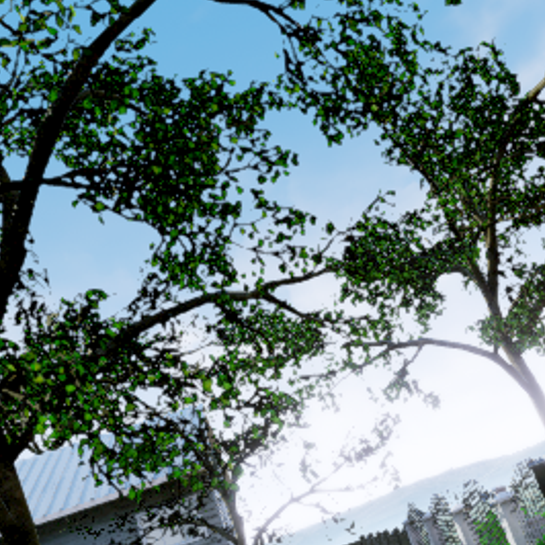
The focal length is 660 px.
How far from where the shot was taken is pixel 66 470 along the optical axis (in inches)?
925

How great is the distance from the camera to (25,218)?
11033mm

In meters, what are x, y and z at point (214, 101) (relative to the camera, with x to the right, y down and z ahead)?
(-0.75, -2.24, 9.74)

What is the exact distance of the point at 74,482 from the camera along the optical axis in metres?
22.0

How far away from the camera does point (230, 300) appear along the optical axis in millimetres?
11184

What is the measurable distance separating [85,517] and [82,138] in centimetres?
1093

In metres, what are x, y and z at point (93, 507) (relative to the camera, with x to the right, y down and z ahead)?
(-5.56, 7.46, 20.11)

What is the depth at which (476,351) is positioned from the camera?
2174 centimetres

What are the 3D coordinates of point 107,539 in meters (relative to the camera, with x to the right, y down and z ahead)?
(-4.82, 7.97, 18.72)

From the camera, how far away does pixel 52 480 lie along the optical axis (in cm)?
2286

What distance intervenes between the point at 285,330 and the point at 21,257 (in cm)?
990

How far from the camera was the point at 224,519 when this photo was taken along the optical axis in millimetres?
22511

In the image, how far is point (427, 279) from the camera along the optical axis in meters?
24.3

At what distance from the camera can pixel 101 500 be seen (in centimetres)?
2004
